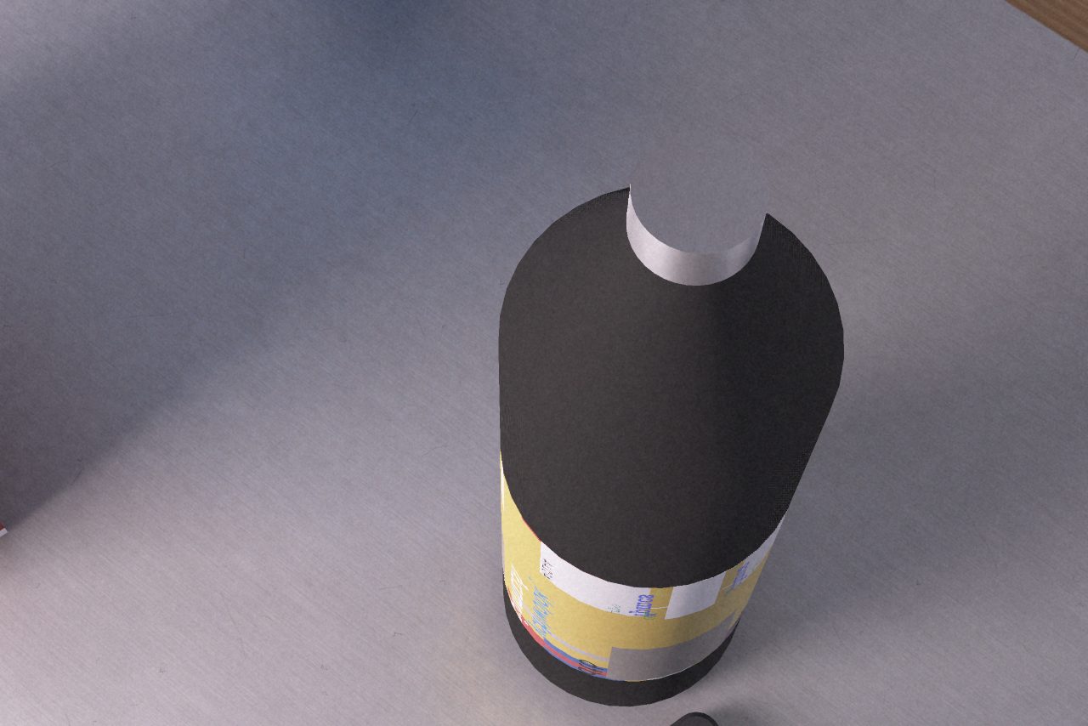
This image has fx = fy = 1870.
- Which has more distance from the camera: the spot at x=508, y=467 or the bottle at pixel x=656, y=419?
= spot at x=508, y=467
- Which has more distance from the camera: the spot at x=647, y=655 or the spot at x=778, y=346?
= spot at x=647, y=655
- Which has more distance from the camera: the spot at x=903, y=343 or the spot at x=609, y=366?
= spot at x=903, y=343
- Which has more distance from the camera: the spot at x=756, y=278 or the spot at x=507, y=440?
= spot at x=507, y=440
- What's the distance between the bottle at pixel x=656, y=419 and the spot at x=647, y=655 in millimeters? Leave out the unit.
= 180
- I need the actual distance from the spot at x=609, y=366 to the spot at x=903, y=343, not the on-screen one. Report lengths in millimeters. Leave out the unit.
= 317
